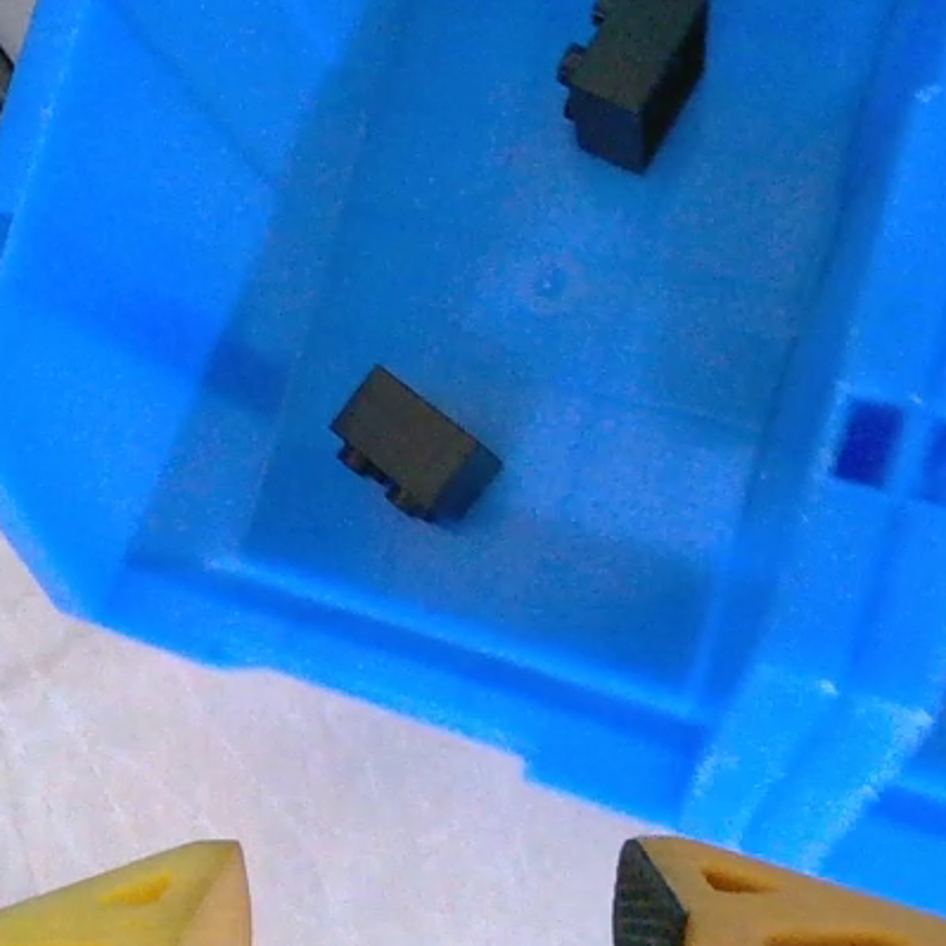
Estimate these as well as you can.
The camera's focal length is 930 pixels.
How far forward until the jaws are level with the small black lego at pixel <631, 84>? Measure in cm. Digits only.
16.8

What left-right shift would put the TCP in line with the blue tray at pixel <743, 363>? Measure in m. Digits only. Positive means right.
0.078

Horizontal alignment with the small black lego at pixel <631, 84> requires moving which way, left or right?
right

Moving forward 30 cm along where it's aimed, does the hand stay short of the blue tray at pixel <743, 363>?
nope

